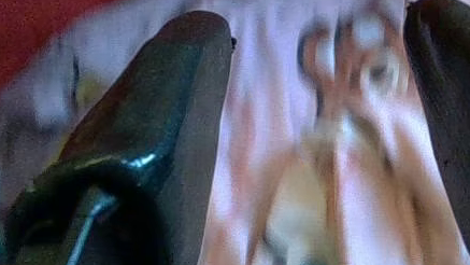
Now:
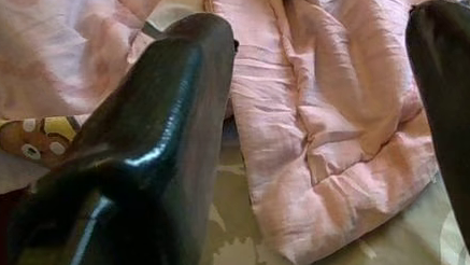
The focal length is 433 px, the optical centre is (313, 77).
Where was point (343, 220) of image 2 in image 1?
out of view
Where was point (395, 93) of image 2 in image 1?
out of view
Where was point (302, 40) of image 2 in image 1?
out of view
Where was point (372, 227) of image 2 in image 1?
out of view
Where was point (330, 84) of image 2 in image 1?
out of view
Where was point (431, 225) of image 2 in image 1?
out of view
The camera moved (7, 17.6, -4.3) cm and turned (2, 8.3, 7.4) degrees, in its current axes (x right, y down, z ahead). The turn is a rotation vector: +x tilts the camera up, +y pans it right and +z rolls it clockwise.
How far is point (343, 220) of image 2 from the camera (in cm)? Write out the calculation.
Match in image 1: out of view, so can't triangulate
Depth: about 28.0 cm
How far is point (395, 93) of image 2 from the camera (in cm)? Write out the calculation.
Match in image 1: out of view, so can't triangulate
Depth: about 31.9 cm
